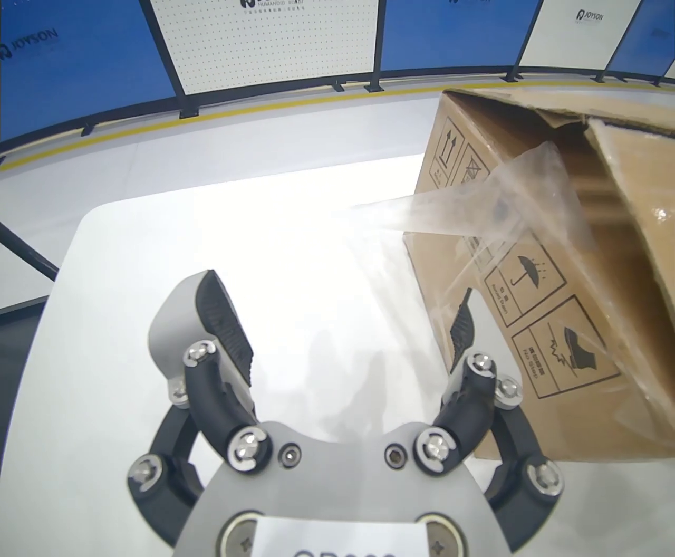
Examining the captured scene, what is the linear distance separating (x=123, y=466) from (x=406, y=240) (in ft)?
1.111

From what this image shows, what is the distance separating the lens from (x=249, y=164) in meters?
1.478

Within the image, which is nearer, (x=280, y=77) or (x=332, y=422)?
(x=332, y=422)

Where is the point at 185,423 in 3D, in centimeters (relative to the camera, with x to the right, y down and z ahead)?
(-5.1, 4.7, 7.8)

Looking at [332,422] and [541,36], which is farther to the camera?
[541,36]

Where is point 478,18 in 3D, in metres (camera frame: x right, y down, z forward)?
(1.079, -2.109, 1.841)

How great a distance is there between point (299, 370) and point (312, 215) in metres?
0.202

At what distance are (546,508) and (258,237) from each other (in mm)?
326

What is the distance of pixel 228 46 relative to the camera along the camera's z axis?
5.211ft

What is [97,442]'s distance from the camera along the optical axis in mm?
193

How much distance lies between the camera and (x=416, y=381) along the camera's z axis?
22.5 cm

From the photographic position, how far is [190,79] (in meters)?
1.660

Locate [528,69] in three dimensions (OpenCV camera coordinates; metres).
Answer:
(1.828, -2.080, 2.299)

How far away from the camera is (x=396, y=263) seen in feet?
0.973

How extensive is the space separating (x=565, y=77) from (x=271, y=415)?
410.8 cm

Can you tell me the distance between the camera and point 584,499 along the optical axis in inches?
6.91

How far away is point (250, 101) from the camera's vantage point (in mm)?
1898

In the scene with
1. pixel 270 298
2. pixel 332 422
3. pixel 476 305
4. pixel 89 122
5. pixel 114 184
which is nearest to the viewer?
pixel 476 305

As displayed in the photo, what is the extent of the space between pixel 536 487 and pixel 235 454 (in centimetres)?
8.0

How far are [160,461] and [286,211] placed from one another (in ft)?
1.029

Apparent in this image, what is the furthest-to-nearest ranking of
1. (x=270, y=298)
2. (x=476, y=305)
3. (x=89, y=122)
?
(x=89, y=122)
(x=270, y=298)
(x=476, y=305)

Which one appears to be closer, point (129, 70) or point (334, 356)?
point (334, 356)

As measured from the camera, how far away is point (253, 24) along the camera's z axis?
60.53 inches
